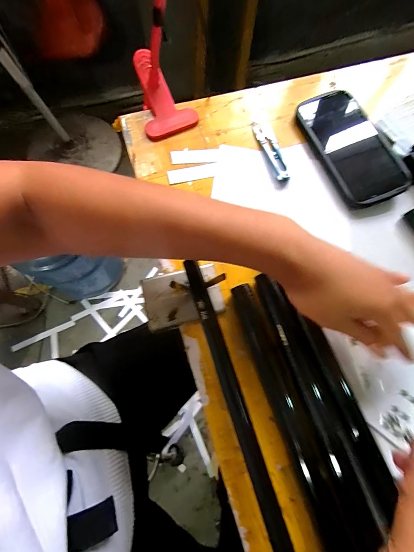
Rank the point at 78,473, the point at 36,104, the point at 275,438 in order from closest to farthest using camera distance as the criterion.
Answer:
the point at 275,438 → the point at 78,473 → the point at 36,104

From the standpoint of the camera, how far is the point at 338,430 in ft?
0.808

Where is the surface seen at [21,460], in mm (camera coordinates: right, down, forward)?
(-163, 162, 239)

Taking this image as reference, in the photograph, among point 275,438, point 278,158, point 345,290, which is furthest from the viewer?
point 278,158

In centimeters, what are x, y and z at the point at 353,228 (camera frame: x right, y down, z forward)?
(17.8, -5.7, 33.0)

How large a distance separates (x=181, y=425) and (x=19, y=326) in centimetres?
66.7

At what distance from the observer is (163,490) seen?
0.837 meters

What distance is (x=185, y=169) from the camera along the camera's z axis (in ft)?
1.140

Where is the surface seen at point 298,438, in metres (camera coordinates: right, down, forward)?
(0.086, 0.153, 0.255)

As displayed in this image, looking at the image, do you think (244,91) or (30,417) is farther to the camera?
(244,91)

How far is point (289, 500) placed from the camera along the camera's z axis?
0.245 m

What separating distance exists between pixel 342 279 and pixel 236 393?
147 millimetres

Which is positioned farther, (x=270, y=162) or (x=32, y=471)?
(x=270, y=162)

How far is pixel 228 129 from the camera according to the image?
36.2 centimetres

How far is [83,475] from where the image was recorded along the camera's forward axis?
0.977 ft

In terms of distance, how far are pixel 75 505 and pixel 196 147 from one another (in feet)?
1.401

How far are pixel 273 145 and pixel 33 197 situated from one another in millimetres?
293

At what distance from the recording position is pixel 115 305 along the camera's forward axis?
39.96 inches

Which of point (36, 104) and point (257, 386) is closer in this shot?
point (257, 386)

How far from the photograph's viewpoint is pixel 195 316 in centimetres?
28.8

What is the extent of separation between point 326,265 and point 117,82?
1.444 m

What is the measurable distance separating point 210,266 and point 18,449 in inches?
9.68

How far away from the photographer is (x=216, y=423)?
0.260 m
